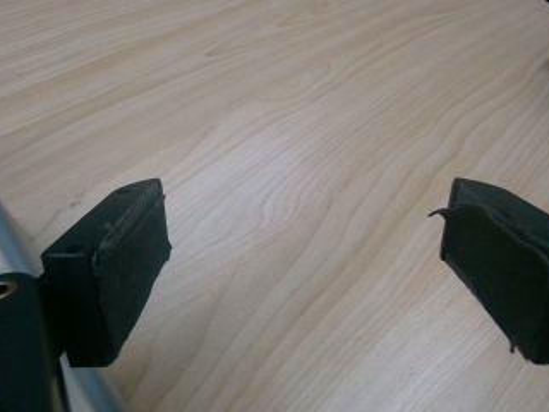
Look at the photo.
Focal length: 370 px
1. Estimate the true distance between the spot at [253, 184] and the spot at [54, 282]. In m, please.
Approximately 0.187 meters.
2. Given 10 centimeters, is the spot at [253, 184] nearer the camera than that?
No
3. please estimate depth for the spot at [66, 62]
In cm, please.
Approximately 28.1 centimeters.
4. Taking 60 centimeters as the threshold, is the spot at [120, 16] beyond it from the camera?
No
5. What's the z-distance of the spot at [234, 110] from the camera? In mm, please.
281 millimeters.
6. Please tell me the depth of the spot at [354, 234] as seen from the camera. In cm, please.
That's 24.4 centimeters.
